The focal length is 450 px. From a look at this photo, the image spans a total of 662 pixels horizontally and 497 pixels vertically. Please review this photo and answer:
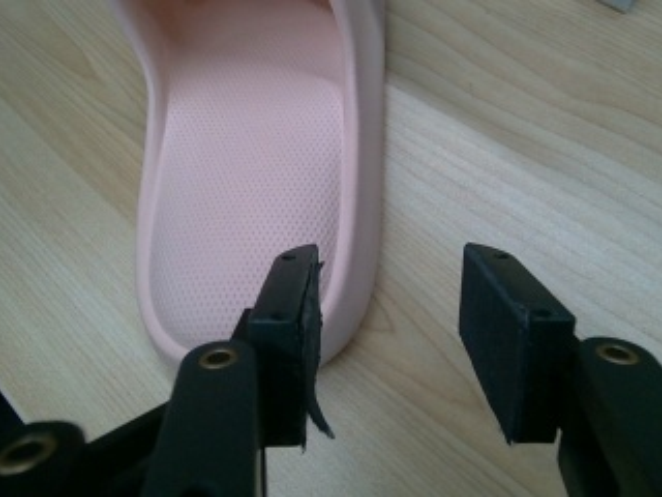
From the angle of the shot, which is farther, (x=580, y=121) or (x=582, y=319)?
(x=580, y=121)

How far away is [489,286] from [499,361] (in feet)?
0.045

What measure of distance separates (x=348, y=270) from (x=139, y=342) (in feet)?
0.305

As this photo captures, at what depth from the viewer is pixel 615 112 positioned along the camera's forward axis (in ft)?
0.570

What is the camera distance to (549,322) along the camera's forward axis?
0.068m

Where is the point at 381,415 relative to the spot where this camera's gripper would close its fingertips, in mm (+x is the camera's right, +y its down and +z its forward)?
(3, 52, 44)

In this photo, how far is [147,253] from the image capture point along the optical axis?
0.162m

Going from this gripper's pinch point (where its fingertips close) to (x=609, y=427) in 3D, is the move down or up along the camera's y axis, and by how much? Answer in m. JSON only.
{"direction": "down", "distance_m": 0.016}

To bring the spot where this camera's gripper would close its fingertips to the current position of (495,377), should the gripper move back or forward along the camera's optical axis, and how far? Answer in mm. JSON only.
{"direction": "back", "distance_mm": 31}

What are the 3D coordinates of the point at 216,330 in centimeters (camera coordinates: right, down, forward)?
(-3.6, 2.6, 14.5)

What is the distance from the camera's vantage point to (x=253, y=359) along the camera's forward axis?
6.9 centimetres

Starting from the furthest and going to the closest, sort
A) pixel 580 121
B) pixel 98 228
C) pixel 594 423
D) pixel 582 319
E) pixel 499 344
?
pixel 98 228, pixel 580 121, pixel 582 319, pixel 499 344, pixel 594 423

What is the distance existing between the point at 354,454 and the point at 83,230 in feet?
0.490

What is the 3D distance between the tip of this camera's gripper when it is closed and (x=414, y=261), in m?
0.061

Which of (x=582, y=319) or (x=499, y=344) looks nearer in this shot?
(x=499, y=344)

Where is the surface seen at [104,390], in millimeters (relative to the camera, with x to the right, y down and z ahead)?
(-88, 55, 178)

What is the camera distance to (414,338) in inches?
6.37

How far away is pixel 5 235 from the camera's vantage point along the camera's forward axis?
8.29 inches

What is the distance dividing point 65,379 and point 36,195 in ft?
0.290

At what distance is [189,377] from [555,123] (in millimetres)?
172

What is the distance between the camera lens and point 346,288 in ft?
0.482

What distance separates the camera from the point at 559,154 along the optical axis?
173mm

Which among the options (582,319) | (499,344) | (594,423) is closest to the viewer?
(594,423)

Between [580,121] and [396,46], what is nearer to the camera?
[580,121]

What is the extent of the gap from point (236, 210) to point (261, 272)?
2.5cm

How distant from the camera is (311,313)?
0.282 feet

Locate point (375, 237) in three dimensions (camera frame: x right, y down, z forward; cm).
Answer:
(1.6, -0.4, 16.3)
